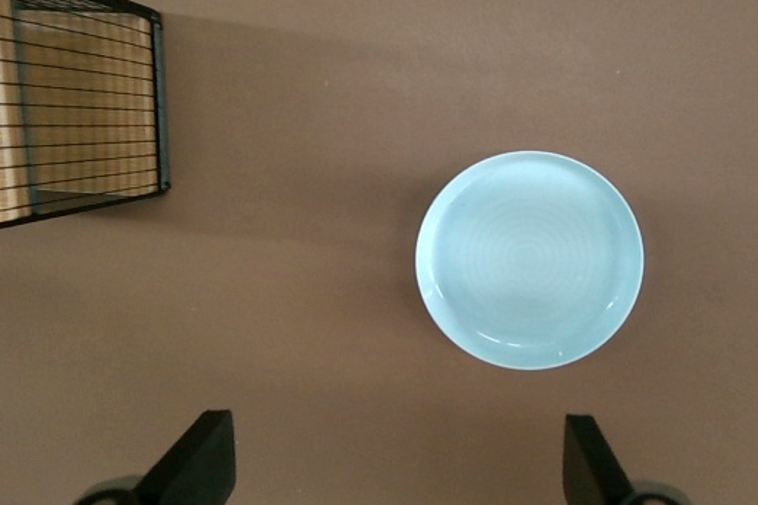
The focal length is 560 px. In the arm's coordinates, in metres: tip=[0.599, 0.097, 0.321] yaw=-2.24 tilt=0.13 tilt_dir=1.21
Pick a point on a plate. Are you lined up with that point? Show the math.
Plate: at (530, 254)
Spot straight below the gripper: (472, 236)
Gap right in the image: about 0.048 m
Gap up in the image: about -0.016 m
Image right, in the arm's axes = (cos(yaw), sin(yaw)) = (cos(-2.24), sin(-2.24)) = (-0.620, -0.784)
Image up, in the arm's axes = (-sin(yaw), cos(yaw)) = (0.784, -0.620)
Move = gap right * image right + gap up * image up = 0.048 * (-0.620, -0.784) + (-0.016) * (0.784, -0.620) = (-0.042, -0.028) m
Goal = tip + move = (0.599, 0.097) + (-0.042, -0.028) = (0.557, 0.069) m
Length of the move = sqrt((-0.042)^2 + (-0.028)^2) = 0.050 m
Lined up (within 0.02 m)? 0.050 >= 0.02, so no
